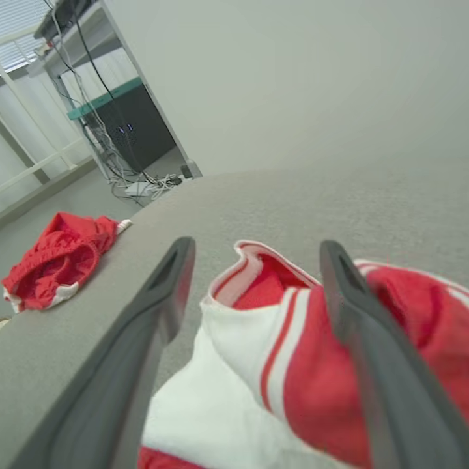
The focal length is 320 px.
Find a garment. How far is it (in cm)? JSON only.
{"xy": [60, 261], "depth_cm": 40.8}
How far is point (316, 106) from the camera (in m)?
0.690
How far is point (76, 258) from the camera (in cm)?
41.7
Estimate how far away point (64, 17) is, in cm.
124.2
